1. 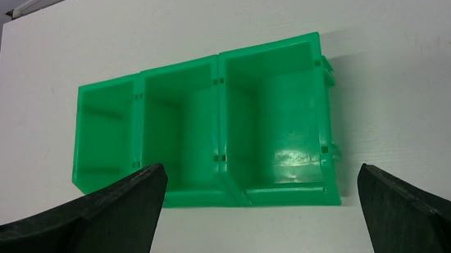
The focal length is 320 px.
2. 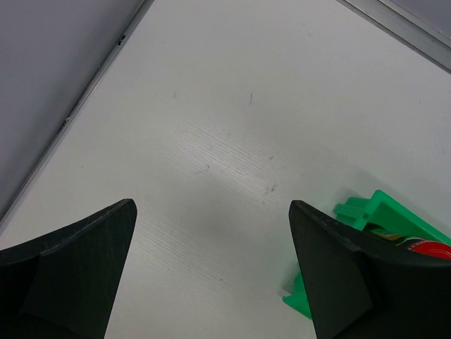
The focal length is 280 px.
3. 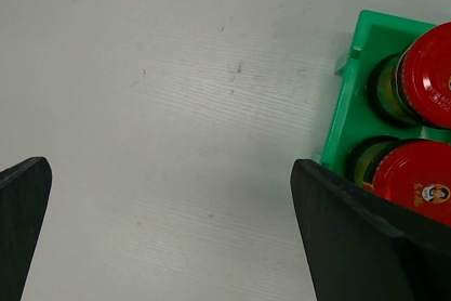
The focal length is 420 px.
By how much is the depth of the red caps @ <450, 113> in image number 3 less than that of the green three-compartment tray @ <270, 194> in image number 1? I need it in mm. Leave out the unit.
114
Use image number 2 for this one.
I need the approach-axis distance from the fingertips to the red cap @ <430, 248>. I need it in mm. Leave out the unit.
25
